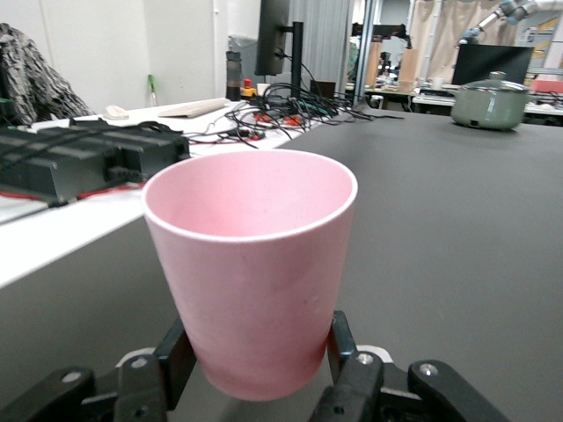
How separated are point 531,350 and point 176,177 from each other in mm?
277

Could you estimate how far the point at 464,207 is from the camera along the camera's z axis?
1.658 ft

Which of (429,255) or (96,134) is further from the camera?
(96,134)

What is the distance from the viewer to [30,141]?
0.513 metres

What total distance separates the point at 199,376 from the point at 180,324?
89 millimetres

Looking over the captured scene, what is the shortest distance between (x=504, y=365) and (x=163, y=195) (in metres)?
0.252

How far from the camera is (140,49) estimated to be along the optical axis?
8.298 feet

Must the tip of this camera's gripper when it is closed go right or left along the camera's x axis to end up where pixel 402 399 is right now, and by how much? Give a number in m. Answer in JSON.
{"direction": "right", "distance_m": 0.046}

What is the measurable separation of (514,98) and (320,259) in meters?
1.390

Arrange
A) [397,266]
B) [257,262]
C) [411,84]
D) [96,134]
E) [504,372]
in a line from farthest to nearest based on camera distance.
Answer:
[411,84] → [96,134] → [397,266] → [504,372] → [257,262]

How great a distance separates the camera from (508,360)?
238 millimetres

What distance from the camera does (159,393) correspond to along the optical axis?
9.1cm

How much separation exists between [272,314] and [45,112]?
1619 millimetres

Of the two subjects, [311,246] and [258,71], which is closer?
[311,246]

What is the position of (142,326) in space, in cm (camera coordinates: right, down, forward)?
(-10.5, 8.3, 25.0)

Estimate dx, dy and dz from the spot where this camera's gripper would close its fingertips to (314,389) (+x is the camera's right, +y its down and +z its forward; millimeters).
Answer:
(29, 45, 44)

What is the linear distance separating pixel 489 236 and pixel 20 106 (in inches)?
61.19

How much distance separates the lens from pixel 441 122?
52.85 inches

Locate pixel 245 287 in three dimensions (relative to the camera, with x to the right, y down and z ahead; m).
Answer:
(-0.011, 0.020, 0.094)

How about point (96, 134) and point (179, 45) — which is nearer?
point (96, 134)

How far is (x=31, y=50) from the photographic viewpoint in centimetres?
130.0

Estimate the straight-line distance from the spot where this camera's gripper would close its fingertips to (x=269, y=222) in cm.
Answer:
6.0

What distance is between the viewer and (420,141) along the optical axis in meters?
0.965

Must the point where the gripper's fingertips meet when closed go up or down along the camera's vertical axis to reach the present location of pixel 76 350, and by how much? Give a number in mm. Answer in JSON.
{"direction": "down", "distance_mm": 29}

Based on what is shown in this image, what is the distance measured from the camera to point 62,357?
0.728ft

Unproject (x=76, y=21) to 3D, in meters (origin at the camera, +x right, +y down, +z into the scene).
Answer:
(-1.263, -1.178, 2.058)

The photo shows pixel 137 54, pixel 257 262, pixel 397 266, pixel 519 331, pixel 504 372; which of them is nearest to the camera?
pixel 257 262
